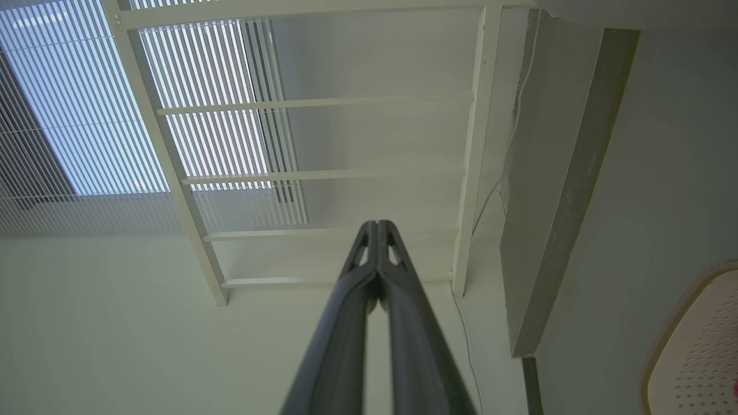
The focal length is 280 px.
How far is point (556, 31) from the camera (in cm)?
60.4
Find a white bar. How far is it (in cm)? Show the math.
Location: (464, 95)
Edges: (156, 110), (472, 95)
Size in pixels = √((472 − 156)² + (110 − 95)²) = 316 px
True size ≈ 78.6 cm
Distance from the camera = focal length × true size ÷ size in pixels = 280 × 78.6 ÷ 316 = 69.6 cm
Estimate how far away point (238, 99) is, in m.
0.809
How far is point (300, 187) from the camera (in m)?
0.973
